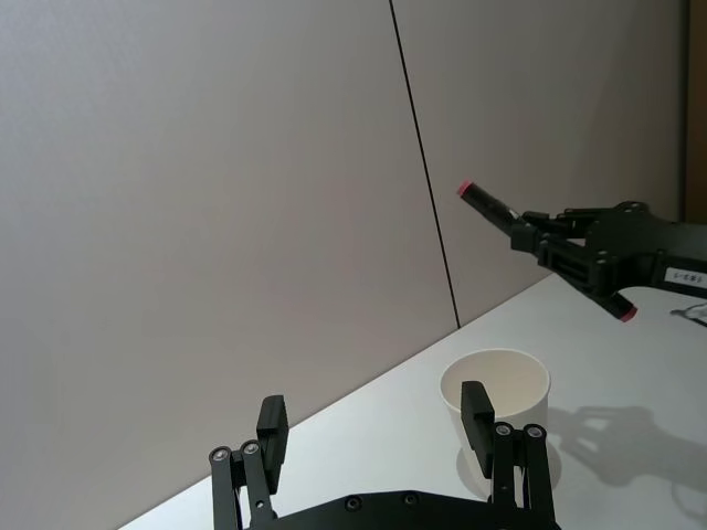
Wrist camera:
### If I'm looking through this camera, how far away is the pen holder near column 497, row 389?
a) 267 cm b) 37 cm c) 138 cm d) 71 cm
b)

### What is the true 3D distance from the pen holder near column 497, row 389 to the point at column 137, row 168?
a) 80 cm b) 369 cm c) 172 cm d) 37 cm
d)

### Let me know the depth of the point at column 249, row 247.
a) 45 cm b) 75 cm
a)

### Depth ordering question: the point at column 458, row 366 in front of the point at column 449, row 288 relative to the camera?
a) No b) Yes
b)

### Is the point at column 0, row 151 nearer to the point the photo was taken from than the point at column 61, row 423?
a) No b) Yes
b)

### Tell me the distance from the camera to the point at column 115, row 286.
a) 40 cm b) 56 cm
a)

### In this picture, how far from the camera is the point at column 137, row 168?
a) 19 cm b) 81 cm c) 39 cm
c)

